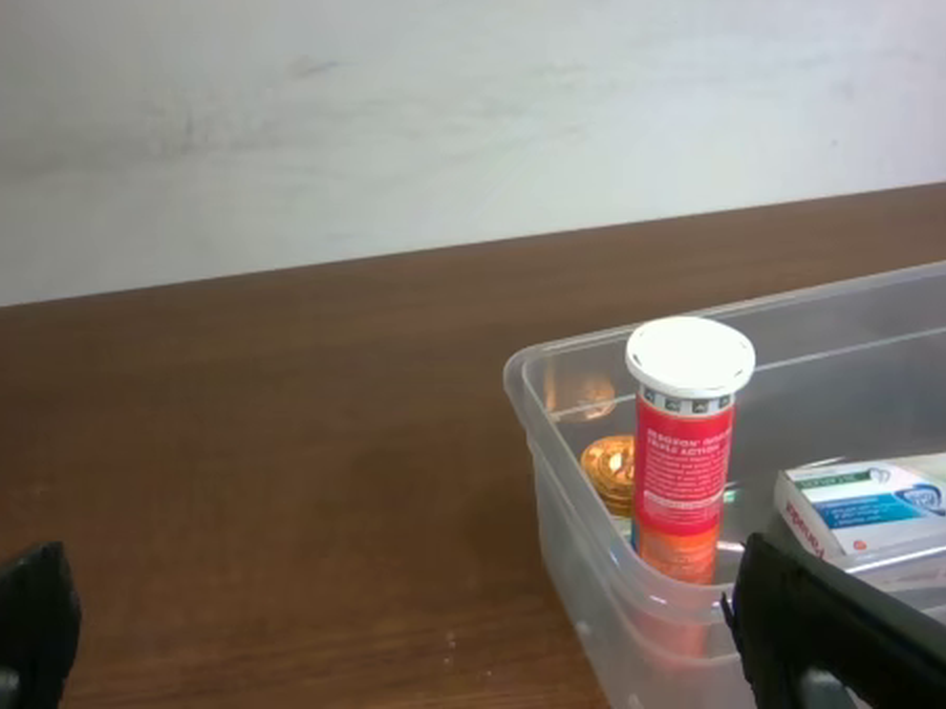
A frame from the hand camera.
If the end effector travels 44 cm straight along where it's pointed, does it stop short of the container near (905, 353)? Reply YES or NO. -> NO
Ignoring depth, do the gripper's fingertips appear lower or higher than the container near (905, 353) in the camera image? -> Lower
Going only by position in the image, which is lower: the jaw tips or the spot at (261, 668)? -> The spot at (261, 668)
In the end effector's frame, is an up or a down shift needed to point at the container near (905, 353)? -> Down
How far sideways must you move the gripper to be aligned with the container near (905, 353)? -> Right: 0.236 m
